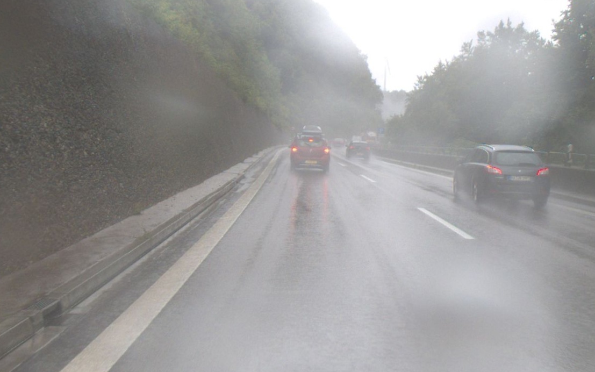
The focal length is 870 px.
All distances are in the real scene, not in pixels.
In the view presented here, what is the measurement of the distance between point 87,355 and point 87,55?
8.49m

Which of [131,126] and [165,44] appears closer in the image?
[131,126]

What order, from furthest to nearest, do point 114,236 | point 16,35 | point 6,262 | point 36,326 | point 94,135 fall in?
point 94,135 → point 114,236 → point 16,35 → point 6,262 → point 36,326

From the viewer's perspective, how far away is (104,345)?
21.1 ft

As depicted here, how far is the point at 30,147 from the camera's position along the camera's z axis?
10003mm

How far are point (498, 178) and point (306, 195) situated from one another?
17770 mm

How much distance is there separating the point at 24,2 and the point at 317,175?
26.0 meters

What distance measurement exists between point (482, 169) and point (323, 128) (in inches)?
696

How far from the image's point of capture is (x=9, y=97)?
9815 millimetres

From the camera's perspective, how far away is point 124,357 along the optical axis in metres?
6.15

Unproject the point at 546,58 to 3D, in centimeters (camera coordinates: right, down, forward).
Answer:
(2235, -1085, 7637)

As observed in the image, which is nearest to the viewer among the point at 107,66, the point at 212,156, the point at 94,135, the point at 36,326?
the point at 36,326

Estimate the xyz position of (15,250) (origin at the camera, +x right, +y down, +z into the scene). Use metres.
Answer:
(-2.79, 0.61, 8.83)

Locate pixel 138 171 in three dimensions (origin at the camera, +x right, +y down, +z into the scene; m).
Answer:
(-2.84, -0.25, 15.81)

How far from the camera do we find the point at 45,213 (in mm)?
9977

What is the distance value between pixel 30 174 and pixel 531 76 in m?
71.0

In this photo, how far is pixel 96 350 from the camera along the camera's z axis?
20.7ft

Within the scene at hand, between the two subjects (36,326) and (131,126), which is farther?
(131,126)

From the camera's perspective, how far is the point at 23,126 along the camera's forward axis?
9980 mm

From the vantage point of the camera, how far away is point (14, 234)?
886cm

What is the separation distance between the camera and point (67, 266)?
914 centimetres

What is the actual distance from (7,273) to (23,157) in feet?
5.51
